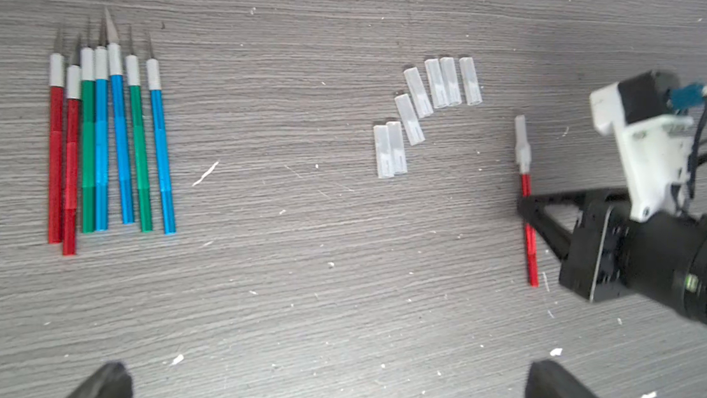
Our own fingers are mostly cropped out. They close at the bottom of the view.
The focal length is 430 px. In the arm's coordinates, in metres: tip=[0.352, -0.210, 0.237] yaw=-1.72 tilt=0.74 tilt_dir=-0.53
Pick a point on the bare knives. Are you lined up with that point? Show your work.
Bare knives: at (88, 156)
Going straight down, the gripper lands at: (219, 292)
Error right in the picture ≈ -0.089 m
Error up in the picture ≈ 0.084 m
Picture right, in the arm's axes = (cos(yaw), sin(yaw)) = (cos(-1.72), sin(-1.72)) = (-0.149, -0.989)
Picture up, in the arm's axes = (-sin(yaw), cos(yaw)) = (0.989, -0.149)
Move = error right · picture right + error up · picture up = -0.089 · (-0.149, -0.989) + 0.084 · (0.989, -0.149) = (0.096, 0.076) m
Goal = tip + move = (0.352, -0.210) + (0.096, 0.076) = (0.448, -0.134) m
Length of the move = √(0.096² + 0.076²) = 0.122 m
Lined up (within 0.02 m)? 0.122 ≥ 0.02, so no
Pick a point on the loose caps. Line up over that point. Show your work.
Loose caps: at (434, 83)
Going straight down, the gripper lands at: (219, 292)
Error right in the picture ≈ 0.174 m
Error up in the picture ≈ 0.159 m
Picture right, in the arm's axes = (cos(yaw), sin(yaw)) = (cos(-1.72), sin(-1.72)) = (-0.149, -0.989)
Picture up, in the arm's axes = (-sin(yaw), cos(yaw)) = (0.989, -0.149)
Move = error right · picture right + error up · picture up = 0.174 · (-0.149, -0.989) + 0.159 · (0.989, -0.149) = (0.131, -0.196) m
Goal = tip + move = (0.352, -0.210) + (0.131, -0.196) = (0.483, -0.406) m
Length of the move = √(0.131² + (-0.196)²) = 0.236 m
Already lined up (within 0.02 m)? 0.236 ≥ 0.02, so no
